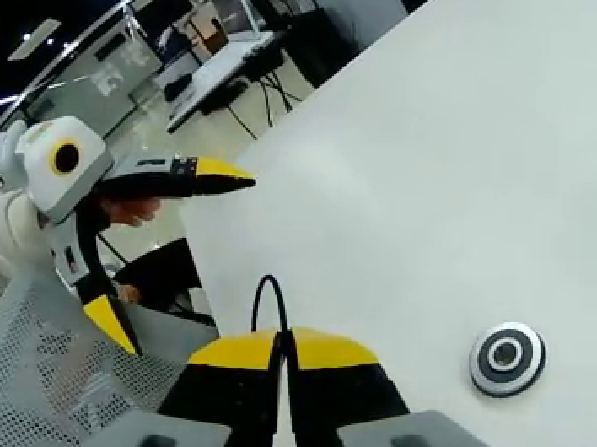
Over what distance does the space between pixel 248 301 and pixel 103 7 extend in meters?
5.712

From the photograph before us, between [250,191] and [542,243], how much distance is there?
36.2cm

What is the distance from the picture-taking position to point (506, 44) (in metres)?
0.364

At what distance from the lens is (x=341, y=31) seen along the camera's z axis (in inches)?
89.38

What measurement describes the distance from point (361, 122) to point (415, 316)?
28.3 centimetres

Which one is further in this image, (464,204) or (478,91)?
(478,91)

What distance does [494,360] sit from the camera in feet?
0.534

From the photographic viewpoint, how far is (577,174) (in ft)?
0.694

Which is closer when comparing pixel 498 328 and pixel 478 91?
pixel 498 328

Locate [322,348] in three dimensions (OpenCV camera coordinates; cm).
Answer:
(0.7, 3.5, 9.7)

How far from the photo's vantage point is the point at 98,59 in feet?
13.638

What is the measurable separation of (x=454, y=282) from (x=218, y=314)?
0.223 meters

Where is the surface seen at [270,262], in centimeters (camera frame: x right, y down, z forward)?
(-2.7, 3.9, 35.7)

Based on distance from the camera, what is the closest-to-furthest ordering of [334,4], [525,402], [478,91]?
[525,402], [478,91], [334,4]

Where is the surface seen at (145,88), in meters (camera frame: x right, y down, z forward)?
(-2.156, -1.854, 4.450)

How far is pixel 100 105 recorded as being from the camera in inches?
171.59

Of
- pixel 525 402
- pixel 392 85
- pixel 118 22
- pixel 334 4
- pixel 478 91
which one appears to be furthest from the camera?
pixel 118 22

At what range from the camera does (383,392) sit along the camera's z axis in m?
0.075

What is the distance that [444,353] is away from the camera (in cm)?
20.2

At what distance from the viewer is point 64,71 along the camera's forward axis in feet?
13.283

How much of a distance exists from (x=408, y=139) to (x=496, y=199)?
0.139 metres

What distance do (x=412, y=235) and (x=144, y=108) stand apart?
506.0 centimetres

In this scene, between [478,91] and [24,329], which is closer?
[24,329]
